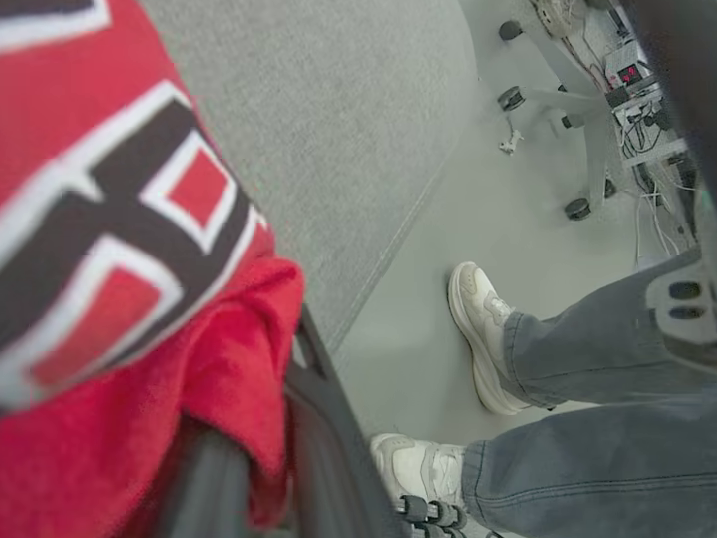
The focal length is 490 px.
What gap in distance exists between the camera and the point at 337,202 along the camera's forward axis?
214 millimetres

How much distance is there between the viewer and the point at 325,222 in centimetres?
20.3

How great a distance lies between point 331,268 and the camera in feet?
0.657

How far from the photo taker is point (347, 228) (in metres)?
0.215
